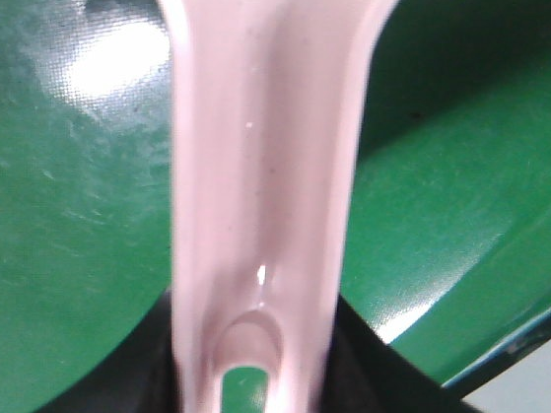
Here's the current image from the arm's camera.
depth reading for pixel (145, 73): 0.15 metres
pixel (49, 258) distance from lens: 0.19 metres
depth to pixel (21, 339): 0.22 metres
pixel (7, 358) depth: 0.23 metres
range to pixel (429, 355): 0.24 metres
